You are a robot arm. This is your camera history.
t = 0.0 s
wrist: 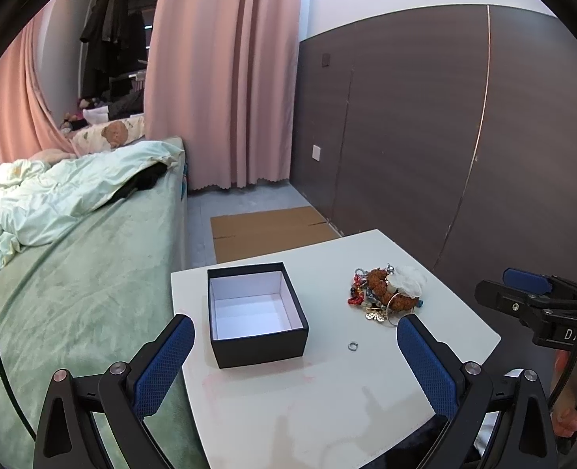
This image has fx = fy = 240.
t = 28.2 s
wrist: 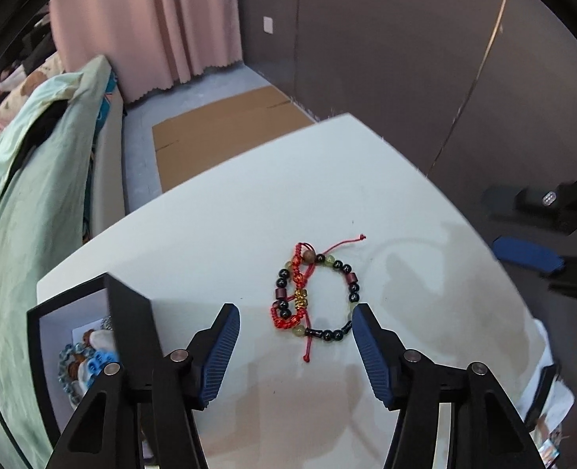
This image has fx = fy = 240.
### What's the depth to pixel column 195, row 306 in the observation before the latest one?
0.318 metres

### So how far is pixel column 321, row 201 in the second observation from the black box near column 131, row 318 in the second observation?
0.172 metres

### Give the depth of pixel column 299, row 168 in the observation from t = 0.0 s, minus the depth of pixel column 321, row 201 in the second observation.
1.536 metres

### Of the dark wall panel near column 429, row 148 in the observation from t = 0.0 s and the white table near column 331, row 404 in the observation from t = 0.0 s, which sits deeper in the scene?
the dark wall panel

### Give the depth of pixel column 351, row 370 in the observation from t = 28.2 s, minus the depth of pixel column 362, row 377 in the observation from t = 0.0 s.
-0.100 metres

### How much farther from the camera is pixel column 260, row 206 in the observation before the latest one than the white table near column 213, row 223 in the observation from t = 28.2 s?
1.394 metres

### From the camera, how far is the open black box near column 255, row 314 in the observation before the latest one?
0.318 metres

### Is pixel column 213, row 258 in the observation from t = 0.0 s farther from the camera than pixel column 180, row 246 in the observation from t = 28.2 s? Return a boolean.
true

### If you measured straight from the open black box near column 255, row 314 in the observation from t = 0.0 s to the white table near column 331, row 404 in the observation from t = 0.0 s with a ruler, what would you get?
0.158 metres

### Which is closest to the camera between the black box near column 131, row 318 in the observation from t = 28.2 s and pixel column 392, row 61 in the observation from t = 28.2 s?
the black box near column 131, row 318 in the observation from t = 28.2 s

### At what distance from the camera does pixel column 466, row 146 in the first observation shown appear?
0.557 metres

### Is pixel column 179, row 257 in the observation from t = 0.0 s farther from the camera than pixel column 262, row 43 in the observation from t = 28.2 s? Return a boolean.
false

